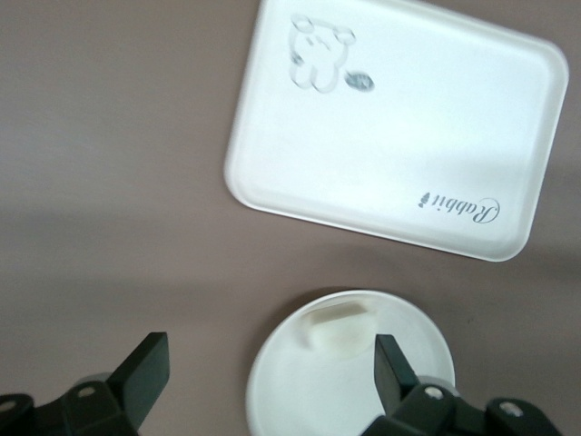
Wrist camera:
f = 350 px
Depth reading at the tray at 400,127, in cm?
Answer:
33.7
